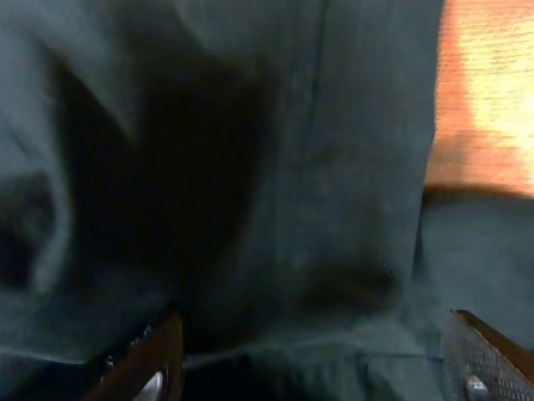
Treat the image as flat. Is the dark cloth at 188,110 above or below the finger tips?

above

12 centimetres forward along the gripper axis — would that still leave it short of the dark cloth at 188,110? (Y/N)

N

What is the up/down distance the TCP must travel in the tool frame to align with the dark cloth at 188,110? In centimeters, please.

up: 3.2

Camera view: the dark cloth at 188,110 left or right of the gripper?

left

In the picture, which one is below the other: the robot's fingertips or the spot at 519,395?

the spot at 519,395

